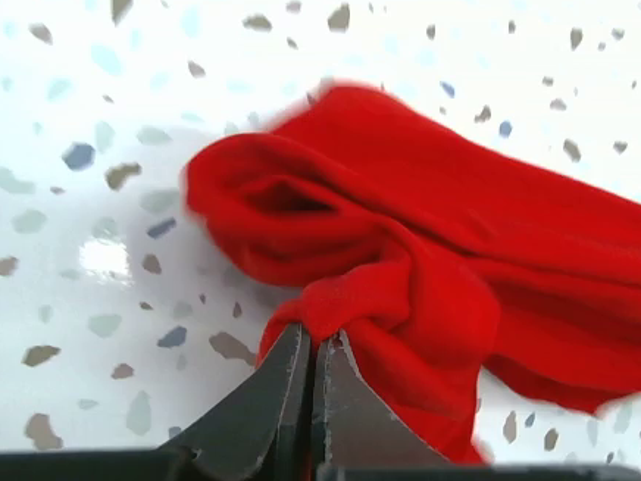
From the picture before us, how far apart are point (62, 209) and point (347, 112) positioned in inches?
6.07

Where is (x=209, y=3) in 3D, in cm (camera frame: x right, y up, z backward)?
(-6.5, 13.8, -33.7)

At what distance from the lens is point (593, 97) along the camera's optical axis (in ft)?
1.553

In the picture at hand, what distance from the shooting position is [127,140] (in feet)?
1.004

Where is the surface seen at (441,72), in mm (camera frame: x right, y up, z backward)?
(87, 119, -405)

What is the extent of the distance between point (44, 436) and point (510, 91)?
0.378 metres

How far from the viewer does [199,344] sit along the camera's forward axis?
306 millimetres

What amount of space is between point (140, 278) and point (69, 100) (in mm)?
97

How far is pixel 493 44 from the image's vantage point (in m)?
0.431

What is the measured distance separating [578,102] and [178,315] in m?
0.364

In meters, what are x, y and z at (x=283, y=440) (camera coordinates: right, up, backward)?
(-0.005, -0.028, -0.080)

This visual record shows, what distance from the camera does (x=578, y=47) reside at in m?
0.475

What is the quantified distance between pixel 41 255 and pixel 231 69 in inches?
5.74

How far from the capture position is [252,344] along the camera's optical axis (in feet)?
1.042

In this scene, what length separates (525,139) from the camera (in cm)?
43.1

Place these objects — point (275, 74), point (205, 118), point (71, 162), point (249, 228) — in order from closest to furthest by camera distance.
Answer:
1. point (249, 228)
2. point (71, 162)
3. point (205, 118)
4. point (275, 74)

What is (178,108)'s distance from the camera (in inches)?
12.61

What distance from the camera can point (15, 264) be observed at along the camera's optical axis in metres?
0.275

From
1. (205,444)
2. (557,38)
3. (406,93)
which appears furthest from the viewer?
(557,38)

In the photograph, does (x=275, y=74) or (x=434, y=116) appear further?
(x=434, y=116)

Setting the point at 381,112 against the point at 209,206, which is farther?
the point at 381,112

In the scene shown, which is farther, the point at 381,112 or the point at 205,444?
the point at 381,112

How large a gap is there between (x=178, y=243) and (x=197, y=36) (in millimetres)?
121
